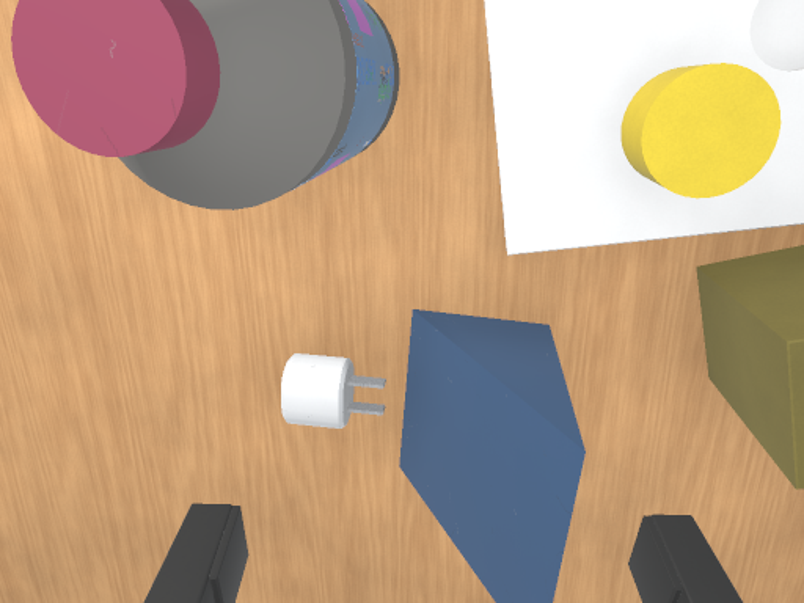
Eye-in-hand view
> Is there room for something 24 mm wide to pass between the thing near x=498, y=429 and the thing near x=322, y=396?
no
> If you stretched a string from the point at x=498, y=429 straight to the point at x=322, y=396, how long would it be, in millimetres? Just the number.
76
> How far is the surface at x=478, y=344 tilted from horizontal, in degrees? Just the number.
90
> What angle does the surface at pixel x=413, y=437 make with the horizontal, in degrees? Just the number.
58
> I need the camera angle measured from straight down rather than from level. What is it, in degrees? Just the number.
21
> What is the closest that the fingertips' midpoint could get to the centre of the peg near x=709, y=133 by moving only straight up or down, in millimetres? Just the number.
115
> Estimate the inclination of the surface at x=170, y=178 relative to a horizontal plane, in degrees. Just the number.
54
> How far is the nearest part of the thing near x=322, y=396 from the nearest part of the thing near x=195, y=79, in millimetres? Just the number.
78
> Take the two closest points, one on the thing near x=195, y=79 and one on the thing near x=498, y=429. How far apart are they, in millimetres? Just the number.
66
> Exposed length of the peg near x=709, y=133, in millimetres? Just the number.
28
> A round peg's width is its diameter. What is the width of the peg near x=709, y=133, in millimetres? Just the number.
38
